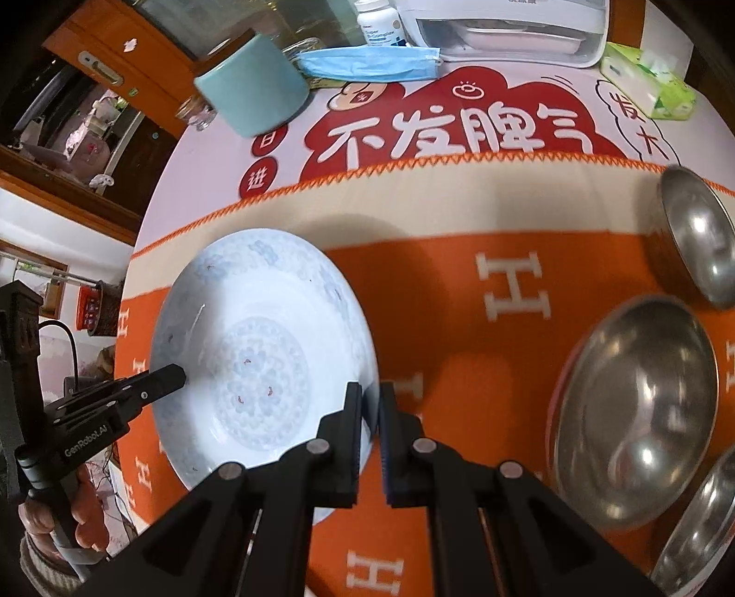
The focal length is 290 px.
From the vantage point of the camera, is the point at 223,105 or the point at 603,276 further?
the point at 223,105

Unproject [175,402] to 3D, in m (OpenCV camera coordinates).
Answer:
(-0.140, 0.073, 0.161)

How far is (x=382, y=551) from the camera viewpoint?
0.485ft

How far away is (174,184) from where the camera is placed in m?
0.365

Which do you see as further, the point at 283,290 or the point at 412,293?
the point at 412,293

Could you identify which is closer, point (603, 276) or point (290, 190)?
point (603, 276)

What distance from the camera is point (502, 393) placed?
157 mm

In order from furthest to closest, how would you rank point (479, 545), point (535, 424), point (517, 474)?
1. point (535, 424)
2. point (517, 474)
3. point (479, 545)

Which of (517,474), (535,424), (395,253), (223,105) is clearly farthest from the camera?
(223,105)

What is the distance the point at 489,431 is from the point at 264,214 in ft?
0.877

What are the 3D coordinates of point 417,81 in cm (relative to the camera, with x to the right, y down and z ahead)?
(5.6, -25.0, 25.0)

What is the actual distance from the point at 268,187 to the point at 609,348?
30.9 cm

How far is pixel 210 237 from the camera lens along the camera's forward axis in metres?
0.283

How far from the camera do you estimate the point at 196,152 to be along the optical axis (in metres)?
0.369

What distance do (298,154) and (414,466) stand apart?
297 millimetres

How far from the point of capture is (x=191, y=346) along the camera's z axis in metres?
0.173

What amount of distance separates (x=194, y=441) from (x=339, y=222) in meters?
0.203

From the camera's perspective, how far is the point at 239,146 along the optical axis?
31.9cm

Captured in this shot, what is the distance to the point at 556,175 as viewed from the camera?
17.6cm

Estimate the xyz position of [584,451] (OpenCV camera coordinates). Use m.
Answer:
(0.108, 0.074, 0.094)

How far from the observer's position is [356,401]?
0.101 meters

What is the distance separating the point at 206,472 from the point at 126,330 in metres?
0.327

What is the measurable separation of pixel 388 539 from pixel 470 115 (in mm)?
367
